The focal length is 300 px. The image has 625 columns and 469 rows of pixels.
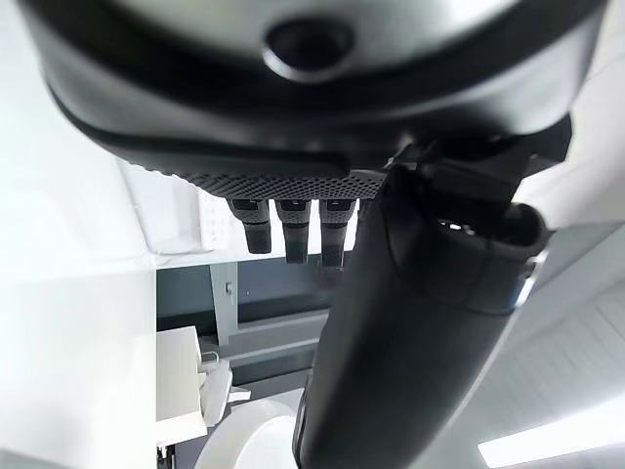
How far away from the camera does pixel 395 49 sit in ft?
0.16

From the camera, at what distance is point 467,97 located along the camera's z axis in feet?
0.17

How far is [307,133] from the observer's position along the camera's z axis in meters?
0.06

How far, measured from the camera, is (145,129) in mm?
62

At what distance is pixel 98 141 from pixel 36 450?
28.8 centimetres

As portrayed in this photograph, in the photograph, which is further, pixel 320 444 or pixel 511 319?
pixel 320 444

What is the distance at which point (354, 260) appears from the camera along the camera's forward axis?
0.08 m

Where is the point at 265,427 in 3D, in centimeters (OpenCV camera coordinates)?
(-6.8, 20.3, 33.2)

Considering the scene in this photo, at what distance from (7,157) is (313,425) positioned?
31.4 cm

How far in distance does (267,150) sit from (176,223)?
851mm

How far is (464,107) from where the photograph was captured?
55mm

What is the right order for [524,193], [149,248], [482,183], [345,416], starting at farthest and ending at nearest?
1. [524,193]
2. [149,248]
3. [345,416]
4. [482,183]

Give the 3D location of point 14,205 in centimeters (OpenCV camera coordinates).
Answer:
(-25.1, -3.3, 23.4)

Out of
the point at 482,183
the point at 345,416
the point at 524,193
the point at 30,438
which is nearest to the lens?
the point at 482,183

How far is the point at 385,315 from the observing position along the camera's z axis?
7.2 cm

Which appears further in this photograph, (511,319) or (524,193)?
(524,193)

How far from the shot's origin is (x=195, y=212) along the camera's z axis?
2.651 feet

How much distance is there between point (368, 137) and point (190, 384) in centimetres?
95.2

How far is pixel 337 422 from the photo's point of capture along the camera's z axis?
3.36 inches

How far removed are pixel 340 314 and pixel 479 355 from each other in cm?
3.6

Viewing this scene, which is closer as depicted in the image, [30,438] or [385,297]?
[385,297]

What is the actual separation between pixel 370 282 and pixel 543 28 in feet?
0.18

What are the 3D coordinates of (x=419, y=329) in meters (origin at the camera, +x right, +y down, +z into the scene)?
(0.022, 0.020, 0.070)
